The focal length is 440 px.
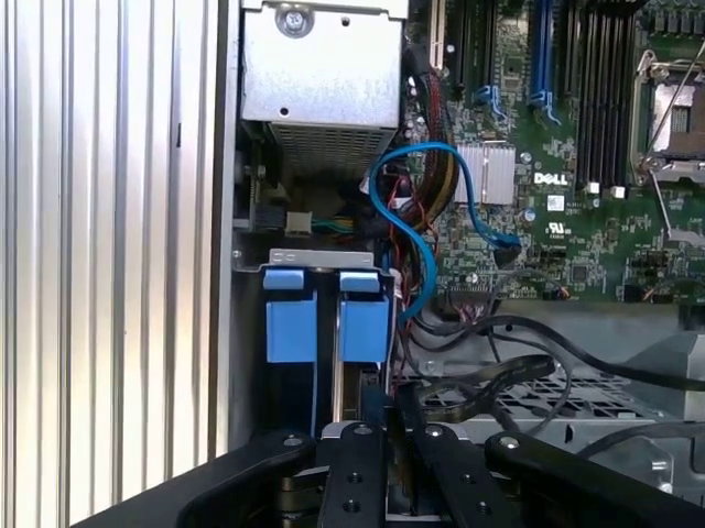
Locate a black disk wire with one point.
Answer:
(496, 380)

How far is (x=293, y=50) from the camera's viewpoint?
0.559 ft

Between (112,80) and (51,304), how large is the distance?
171mm

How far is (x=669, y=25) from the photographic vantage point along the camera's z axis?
328mm

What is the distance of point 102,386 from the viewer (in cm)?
32.4

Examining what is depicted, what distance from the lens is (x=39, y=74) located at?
313 mm

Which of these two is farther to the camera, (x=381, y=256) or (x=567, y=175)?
(x=567, y=175)

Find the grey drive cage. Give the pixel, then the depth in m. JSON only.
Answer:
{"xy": [551, 402], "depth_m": 0.287}

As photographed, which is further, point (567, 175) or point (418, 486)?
point (567, 175)

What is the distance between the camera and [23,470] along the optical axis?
32.0 cm

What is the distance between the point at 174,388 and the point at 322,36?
27.1 cm

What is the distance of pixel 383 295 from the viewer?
19.0 cm

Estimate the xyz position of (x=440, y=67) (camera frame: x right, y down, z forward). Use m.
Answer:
(0.063, -0.145, 0.310)

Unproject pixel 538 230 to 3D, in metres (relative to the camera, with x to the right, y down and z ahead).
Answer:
(0.143, -0.030, 0.333)

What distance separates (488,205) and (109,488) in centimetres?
35.8

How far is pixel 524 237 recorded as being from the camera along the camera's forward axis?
0.332 meters

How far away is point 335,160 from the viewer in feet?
0.791

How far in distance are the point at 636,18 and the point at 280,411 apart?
1.288ft

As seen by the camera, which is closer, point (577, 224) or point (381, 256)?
point (381, 256)
